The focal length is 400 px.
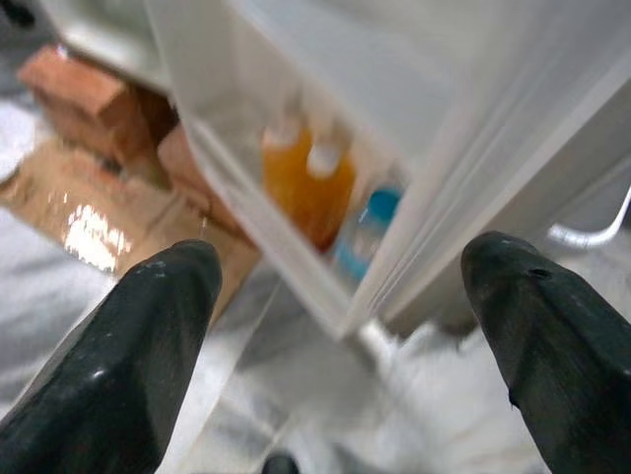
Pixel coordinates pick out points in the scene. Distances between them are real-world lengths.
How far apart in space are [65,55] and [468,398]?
1026mm

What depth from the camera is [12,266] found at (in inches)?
31.87

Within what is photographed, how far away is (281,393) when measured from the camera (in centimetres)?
72.6

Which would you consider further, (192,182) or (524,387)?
(192,182)

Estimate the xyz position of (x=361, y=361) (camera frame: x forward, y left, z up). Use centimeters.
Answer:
(75.8, -8.2, -23.8)

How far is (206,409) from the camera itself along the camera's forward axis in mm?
710

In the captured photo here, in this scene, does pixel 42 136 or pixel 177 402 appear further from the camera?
pixel 42 136

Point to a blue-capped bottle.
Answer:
(363, 231)

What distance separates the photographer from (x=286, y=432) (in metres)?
0.70

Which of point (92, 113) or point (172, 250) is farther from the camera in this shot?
point (92, 113)

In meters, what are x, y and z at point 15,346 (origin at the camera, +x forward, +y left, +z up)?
(0.744, 0.565, -0.206)

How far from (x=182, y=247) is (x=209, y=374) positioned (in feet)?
2.32

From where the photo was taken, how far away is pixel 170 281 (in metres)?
0.07

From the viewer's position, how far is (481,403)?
739 mm

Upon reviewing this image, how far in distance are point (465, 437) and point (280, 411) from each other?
1.101 feet

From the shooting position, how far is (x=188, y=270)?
0.263 ft

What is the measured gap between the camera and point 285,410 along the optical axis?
71.5 cm

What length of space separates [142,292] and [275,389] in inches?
28.22
